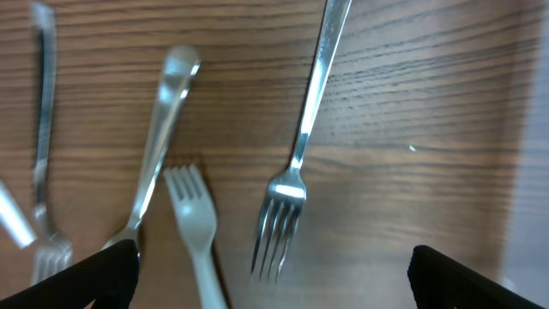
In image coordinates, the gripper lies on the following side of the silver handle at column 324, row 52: left.
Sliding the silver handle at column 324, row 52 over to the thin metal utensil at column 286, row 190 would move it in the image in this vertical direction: down.
